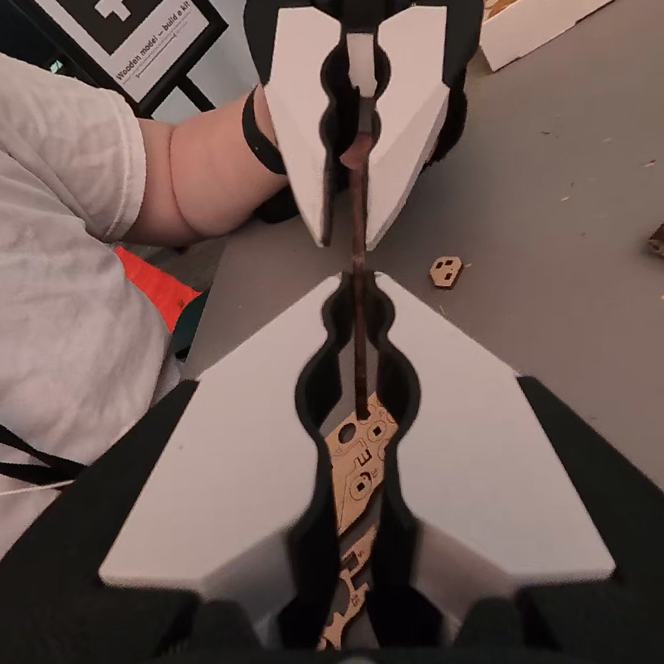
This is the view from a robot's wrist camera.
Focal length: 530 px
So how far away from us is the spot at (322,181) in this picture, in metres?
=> I'd say 0.169 m.
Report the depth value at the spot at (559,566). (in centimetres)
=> The spot at (559,566) sits about 6.4 cm away.
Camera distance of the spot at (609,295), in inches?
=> I'd say 8.0 in.
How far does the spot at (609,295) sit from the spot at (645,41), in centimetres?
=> I get 17.4 cm.
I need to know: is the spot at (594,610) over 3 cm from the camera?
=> yes
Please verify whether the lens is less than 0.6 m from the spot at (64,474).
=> yes
